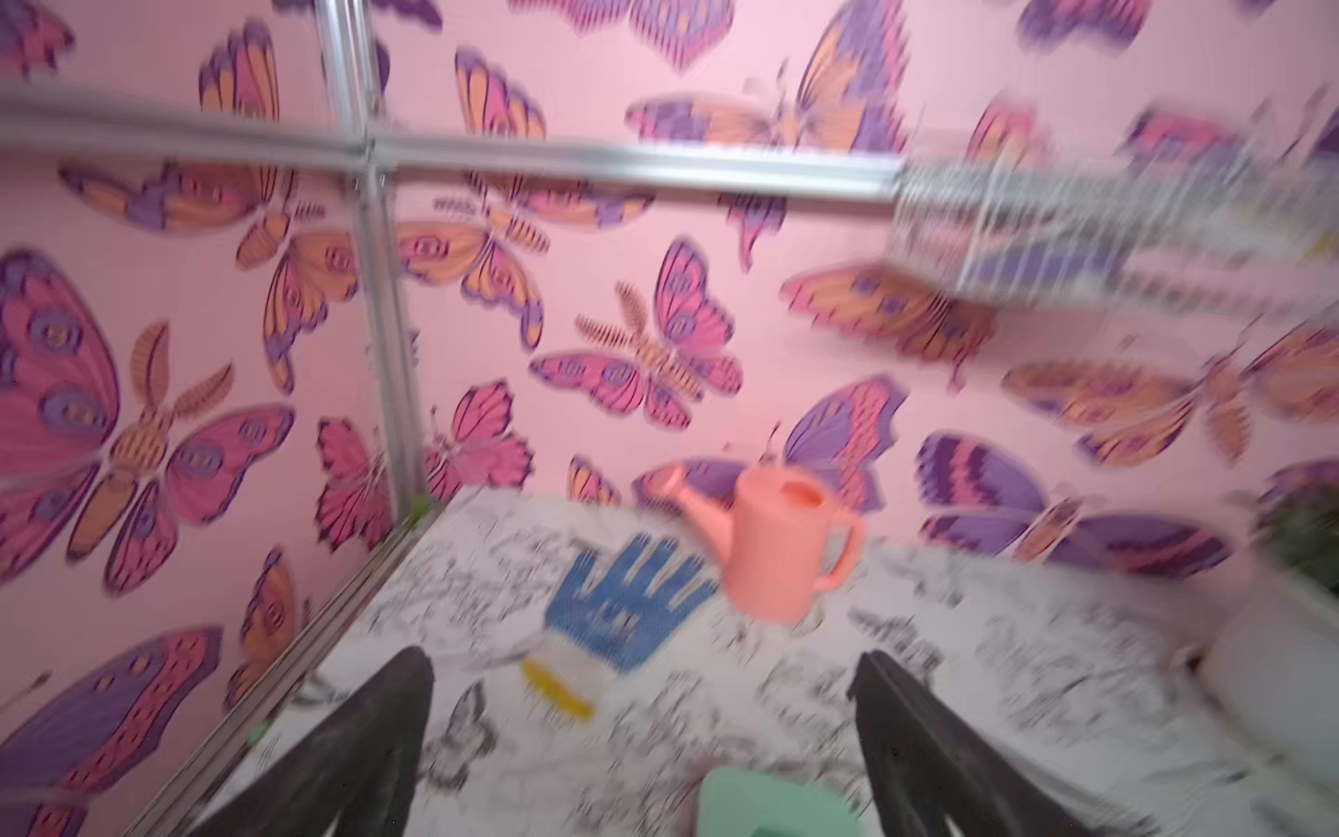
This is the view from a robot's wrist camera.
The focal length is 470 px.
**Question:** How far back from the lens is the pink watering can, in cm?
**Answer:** Approx. 44.1 centimeters.

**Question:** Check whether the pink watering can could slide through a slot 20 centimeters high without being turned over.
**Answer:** Yes.

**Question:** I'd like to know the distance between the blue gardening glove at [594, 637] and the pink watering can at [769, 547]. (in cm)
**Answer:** Approx. 18.0 centimeters.

